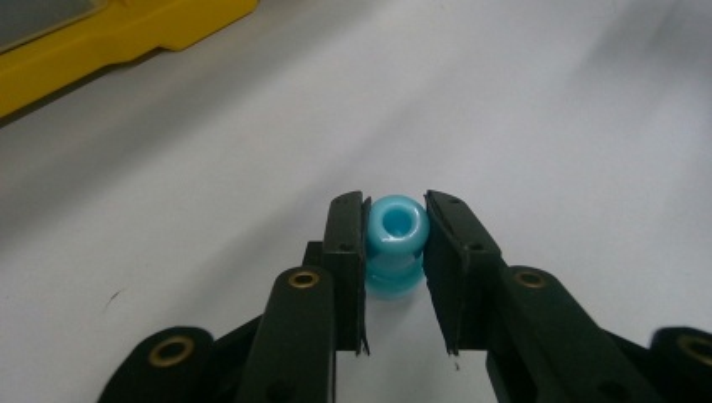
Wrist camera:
* **the spot at <440, 249> z distance from camera:** 8.3 centimetres
* **camera-to-spot at <684, 185> distance:** 16.9 centimetres
* **measured depth of the spot at <370, 108>:** 17.5 centimetres
* **estimated depth of the spot at <573, 197>:** 16.0 centimetres
